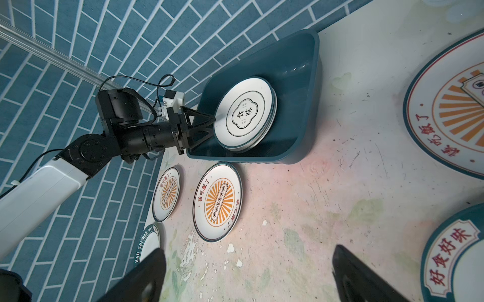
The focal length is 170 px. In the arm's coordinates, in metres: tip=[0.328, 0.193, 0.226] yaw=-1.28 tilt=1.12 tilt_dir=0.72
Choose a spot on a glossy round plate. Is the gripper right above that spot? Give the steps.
Glossy round plate: at (444, 98)
Where the gripper would land: (343, 254)
Error right in the picture ≈ 0.163 m
Error up in the picture ≈ 0.166 m
Picture right, in the arm's axes = (cos(yaw), sin(yaw)) = (cos(-1.28), sin(-1.28)) = (0.287, -0.958)
Picture up, in the arm's axes = (-sin(yaw), cos(yaw)) = (0.958, 0.287)
Move = error right · picture right + error up · picture up = 0.163 · (0.287, -0.958) + 0.166 · (0.958, 0.287) = (0.206, -0.109) m
New position = tip + move = (0.328, 0.193) + (0.206, -0.109) = (0.534, 0.084) m
Length of the move = √(0.206² + (-0.109)²) = 0.233 m
Lined up (within 0.02 m)? 0.233 ≥ 0.02, so no
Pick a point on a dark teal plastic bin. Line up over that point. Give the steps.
Dark teal plastic bin: at (286, 63)
Where the gripper would land: (343, 254)
Error right in the picture ≈ -0.019 m
Error up in the picture ≈ 0.359 m
Picture right, in the arm's axes = (cos(yaw), sin(yaw)) = (cos(-1.28), sin(-1.28)) = (0.287, -0.958)
Picture up, in the arm's axes = (-sin(yaw), cos(yaw)) = (0.958, 0.287)
Move = error right · picture right + error up · picture up = -0.019 · (0.287, -0.958) + 0.359 · (0.958, 0.287) = (0.338, 0.121) m
New position = tip + move = (0.328, 0.193) + (0.338, 0.121) = (0.666, 0.314) m
Length of the move = √(0.338² + 0.121²) = 0.359 m
Lined up already (within 0.02 m)? 0.359 ≥ 0.02, so no
